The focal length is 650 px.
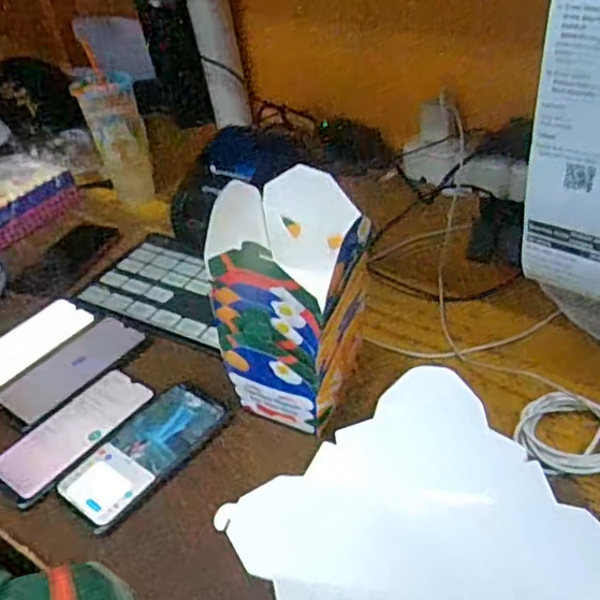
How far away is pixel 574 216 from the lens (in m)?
0.485

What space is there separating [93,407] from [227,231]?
0.259m

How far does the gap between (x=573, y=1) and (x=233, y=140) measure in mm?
789

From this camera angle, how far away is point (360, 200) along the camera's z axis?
1.038 m

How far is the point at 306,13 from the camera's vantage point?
1003mm

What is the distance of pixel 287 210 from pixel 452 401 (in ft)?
0.727

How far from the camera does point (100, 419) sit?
0.642 metres

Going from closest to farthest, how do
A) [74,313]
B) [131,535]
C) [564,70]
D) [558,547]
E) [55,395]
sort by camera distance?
[564,70], [558,547], [131,535], [55,395], [74,313]

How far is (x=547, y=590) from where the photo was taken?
1.540 ft

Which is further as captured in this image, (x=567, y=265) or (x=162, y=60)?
(x=162, y=60)

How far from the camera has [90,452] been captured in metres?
0.611

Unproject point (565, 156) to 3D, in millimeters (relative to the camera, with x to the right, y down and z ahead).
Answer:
(187, -101, 458)

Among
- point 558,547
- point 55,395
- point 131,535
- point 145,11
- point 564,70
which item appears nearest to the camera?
point 564,70

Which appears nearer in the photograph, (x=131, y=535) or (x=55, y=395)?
(x=131, y=535)

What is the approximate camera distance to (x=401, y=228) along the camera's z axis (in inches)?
33.55

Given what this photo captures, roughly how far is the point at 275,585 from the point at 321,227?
0.296m

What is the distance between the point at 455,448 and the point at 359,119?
61.7cm

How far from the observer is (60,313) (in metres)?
0.786

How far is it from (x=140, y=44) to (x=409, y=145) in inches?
19.24

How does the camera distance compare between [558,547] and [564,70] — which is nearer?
[564,70]

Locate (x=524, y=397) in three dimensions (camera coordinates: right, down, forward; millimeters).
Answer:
(220, 96, 621)

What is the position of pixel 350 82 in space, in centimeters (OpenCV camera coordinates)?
(7.7, -32.8, 100.1)

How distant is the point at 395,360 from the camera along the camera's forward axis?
0.676 m
